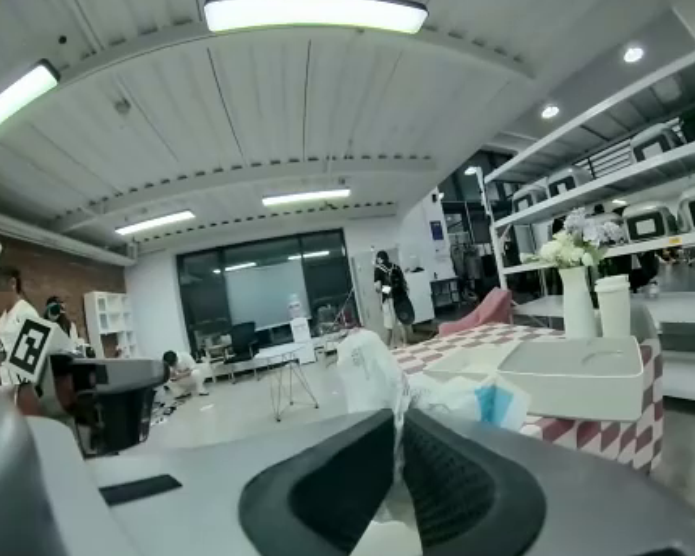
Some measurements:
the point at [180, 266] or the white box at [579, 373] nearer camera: the white box at [579, 373]
